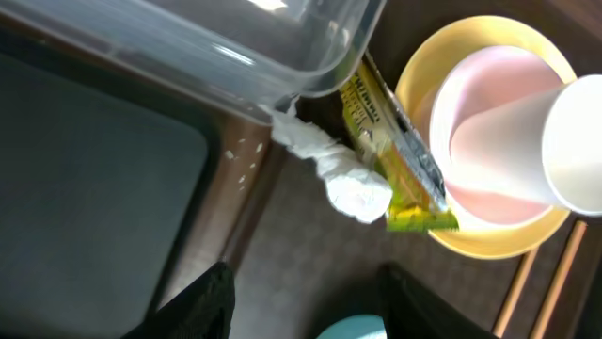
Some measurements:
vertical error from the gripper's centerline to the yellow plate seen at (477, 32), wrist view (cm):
6.5 up
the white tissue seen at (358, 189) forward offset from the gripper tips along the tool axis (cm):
10.1
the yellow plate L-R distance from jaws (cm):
13.4 to the right
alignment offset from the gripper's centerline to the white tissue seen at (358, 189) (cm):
3.6 to the right, 2.6 down
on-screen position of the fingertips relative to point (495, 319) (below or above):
above
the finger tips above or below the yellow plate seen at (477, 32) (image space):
below
